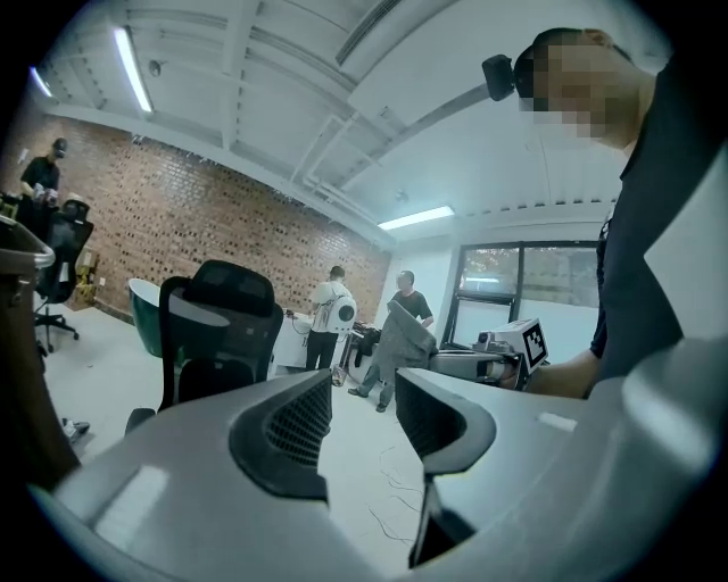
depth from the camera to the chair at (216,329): 21.2 inches
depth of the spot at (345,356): 113.1 inches
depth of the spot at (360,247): 125.2 inches
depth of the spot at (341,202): 97.6 inches
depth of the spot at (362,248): 126.4 inches
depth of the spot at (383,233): 130.7 inches
